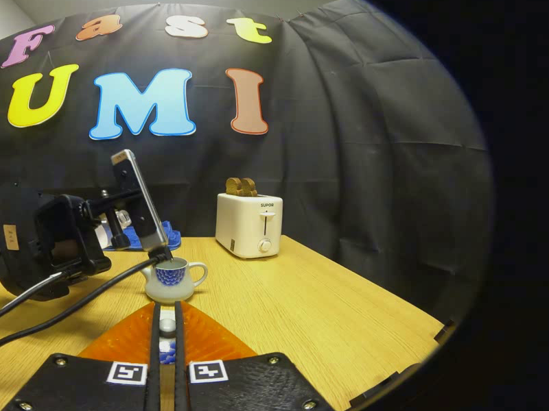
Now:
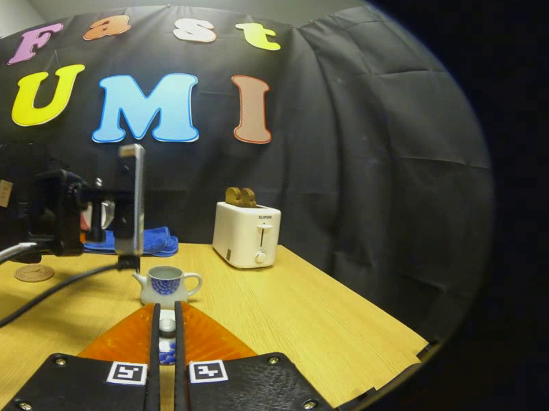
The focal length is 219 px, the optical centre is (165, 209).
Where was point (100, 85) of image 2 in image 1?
[95, 84]
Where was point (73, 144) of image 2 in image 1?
[71, 143]
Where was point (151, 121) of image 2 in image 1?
[147, 117]
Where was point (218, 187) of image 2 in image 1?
[218, 178]
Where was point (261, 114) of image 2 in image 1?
[257, 106]
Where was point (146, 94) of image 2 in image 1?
[141, 91]
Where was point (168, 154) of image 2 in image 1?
[166, 148]
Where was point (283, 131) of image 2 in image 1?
[280, 121]
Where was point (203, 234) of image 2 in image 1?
[205, 226]
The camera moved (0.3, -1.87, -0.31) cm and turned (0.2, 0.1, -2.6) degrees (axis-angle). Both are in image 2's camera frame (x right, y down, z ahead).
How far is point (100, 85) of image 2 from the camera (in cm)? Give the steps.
Same point in image 1: (95, 84)
Lens distortion: too large to triangulate
Depth ≈ 63.9 cm
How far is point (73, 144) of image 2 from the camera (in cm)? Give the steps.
Same point in image 1: (71, 143)
Lens distortion: too large to triangulate
Depth ≈ 66.4 cm
